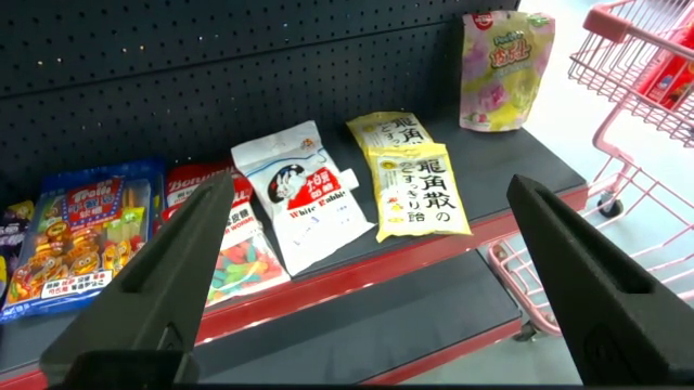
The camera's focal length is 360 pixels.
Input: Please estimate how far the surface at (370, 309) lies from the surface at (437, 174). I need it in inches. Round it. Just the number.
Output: 17
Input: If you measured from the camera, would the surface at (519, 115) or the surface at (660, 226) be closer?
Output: surface at (519, 115)
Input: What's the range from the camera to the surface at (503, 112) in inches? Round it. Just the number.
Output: 26
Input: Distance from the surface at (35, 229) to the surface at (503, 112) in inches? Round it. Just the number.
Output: 30
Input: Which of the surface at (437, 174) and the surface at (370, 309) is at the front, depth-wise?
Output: surface at (437, 174)
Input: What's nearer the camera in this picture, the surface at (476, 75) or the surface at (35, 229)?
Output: surface at (35, 229)
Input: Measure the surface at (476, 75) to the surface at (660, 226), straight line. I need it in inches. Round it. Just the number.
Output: 41
